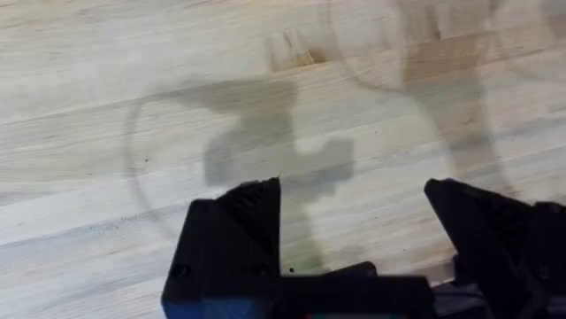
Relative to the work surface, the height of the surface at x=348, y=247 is 0.0 cm.
